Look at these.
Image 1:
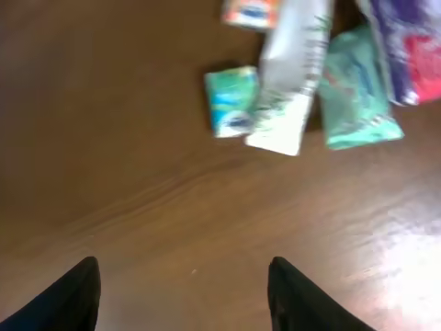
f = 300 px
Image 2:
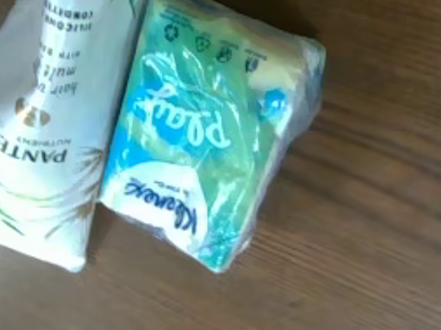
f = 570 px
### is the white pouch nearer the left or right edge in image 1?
Right.

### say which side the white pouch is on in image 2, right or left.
Left.

